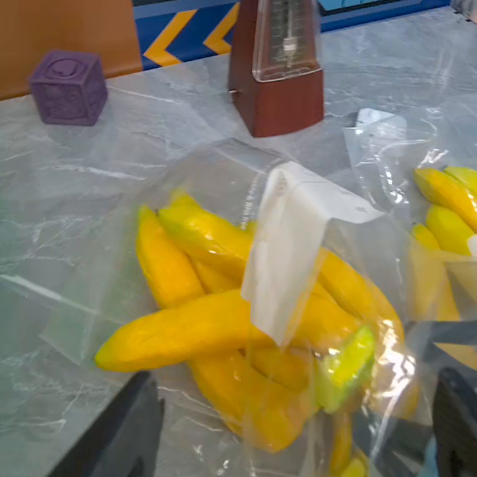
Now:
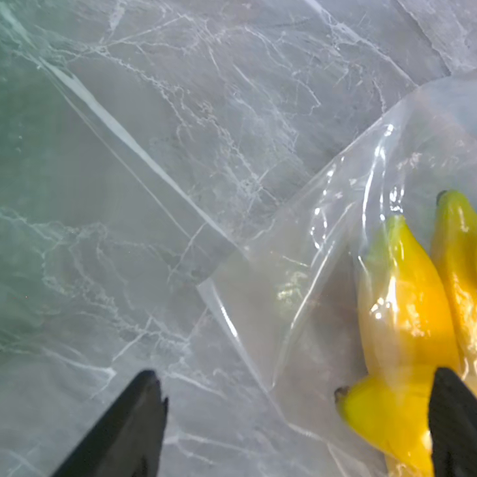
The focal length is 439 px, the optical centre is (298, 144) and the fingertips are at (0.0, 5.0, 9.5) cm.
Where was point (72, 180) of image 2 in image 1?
[23, 328]
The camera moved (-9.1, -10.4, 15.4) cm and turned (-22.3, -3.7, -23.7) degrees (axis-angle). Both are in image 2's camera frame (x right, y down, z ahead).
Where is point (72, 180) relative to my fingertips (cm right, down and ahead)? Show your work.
Same point in image 1: (23, 328)
Lens distortion: small, but non-square pixels can throw off triangulation
Estimated depth ~ 19.0 cm
Right of the camera = (x - centre x) * depth / focal length = (72 - 298) * 19.0 / 439 = -9.8 cm
Down from the camera = (y - centre y) * depth / focal length = (180 - 144) * 19.0 / 439 = 1.6 cm
Offset = (right, down, depth) - fingertips = (-9.8, 1.6, 19.0) - (0.0, 5.0, 9.5) = (-9.8, -3.4, 9.5) cm
Between the fingers? no
